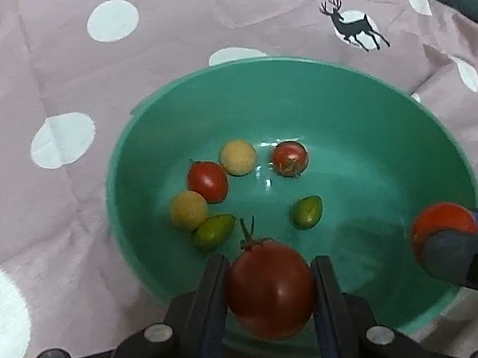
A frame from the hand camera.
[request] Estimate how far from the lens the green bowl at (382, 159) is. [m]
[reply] 0.268 m
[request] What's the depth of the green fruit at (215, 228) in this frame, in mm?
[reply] 225 mm
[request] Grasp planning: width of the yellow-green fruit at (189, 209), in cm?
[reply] 2.7 cm
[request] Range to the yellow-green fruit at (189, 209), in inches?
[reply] 9.0 in
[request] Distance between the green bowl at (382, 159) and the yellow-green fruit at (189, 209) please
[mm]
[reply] 148 mm
